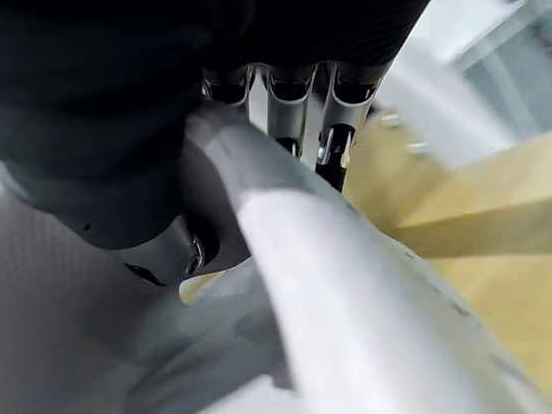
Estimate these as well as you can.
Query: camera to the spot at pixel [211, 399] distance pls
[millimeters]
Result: 127 millimeters
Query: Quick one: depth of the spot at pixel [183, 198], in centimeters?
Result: 8.3 centimeters
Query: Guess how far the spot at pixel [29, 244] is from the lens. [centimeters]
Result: 8.6 centimeters
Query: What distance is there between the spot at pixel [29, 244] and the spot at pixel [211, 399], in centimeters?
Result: 9.1 centimeters
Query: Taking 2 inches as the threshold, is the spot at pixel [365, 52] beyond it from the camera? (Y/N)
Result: Y
